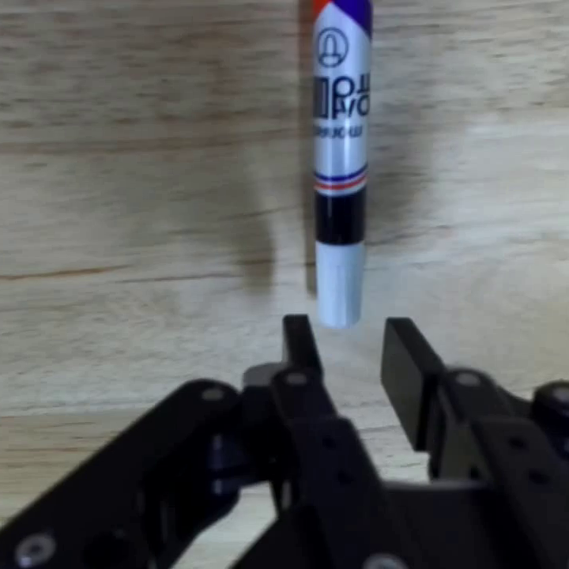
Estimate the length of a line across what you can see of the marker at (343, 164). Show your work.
Actual size ~ 1.4 cm
Edge pixels: (314, 164), (367, 164)
Size in pixels = 367 - 314 = 53 px
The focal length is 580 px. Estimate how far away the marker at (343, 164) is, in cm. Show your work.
Depth = focal length * actual size / size in pixels = 580 * 1.4 / 53 = 15.3 cm
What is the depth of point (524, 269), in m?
0.198
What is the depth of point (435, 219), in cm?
18.8
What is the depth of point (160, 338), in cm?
20.0
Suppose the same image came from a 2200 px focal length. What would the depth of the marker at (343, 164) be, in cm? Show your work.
Depth = focal length * actual size / size in pixels = 2200 * 1.4 / 53 = 58.1 cm
